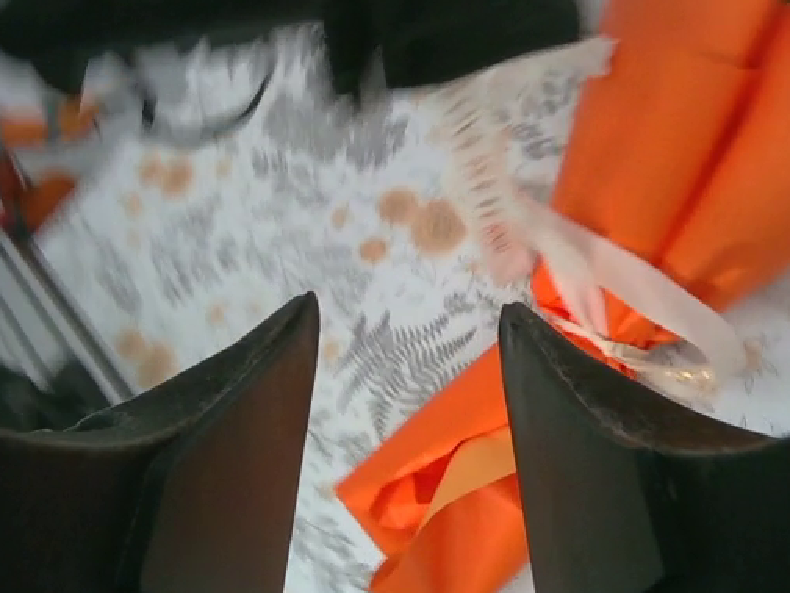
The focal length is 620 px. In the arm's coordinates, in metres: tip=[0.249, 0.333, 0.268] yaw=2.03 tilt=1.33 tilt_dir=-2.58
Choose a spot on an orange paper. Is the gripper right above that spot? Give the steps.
Orange paper: at (743, 129)
Where the gripper would land: (585, 440)
Error right in the picture ≈ 0.108 m
Error up in the picture ≈ 0.134 m
Picture right, in the arm's axes = (cos(yaw), sin(yaw)) = (cos(2.03), sin(2.03)) = (-0.443, 0.896)
Picture up, in the arm's axes = (-sin(yaw), cos(yaw)) = (-0.896, -0.443)
Move = error right · picture right + error up · picture up = 0.108 · (-0.443, 0.896) + 0.134 · (-0.896, -0.443) = (-0.168, 0.037) m
Goal = tip + move = (0.249, 0.333) + (-0.168, 0.037) = (0.081, 0.370) m
Length of the move = √((-0.168)² + 0.037²) = 0.172 m
Lined up (within 0.02 m)? 0.172 ≥ 0.02, so no
